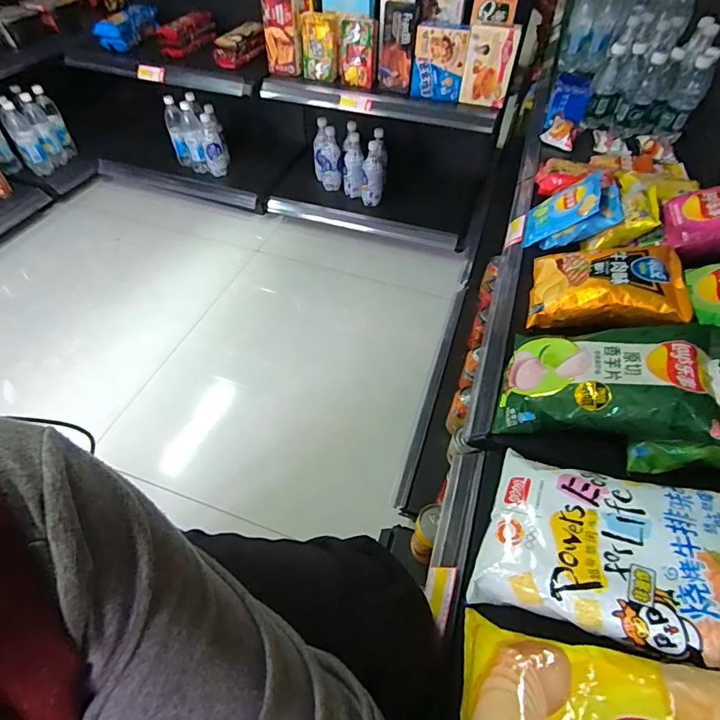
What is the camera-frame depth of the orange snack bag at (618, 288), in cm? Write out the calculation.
Edge pixels: (528, 296), (687, 289)
Real span across the line of sight ≈ 23.2 cm
Span in pixels = √((687 - 528)² + (296 - 289)²) = 159 px
Focal length ≈ 420 px
Distance from the camera = focal length · real span / span in pixels = 420 · 23.2 / 159 = 61.3 cm
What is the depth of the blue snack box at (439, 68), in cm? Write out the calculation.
Edge pixels: (444, 26), (435, 101)
Real span across the line of sight ≈ 20.7 cm
Span in pixels = √((444 - 435)² + (101 - 26)²) = 76 px
Distance from the camera = focal length · real span / span in pixels = 420 · 20.7 / 76 = 114.4 cm
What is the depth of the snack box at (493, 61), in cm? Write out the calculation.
Edge pixels: (497, 26), (483, 107)
Real span across the line of sight ≈ 21.7 cm
Span in pixels = √((497 - 483)² + (107 - 26)²) = 82 px
Distance from the camera = focal length · real span / span in pixels = 420 · 21.7 / 82 = 111.1 cm
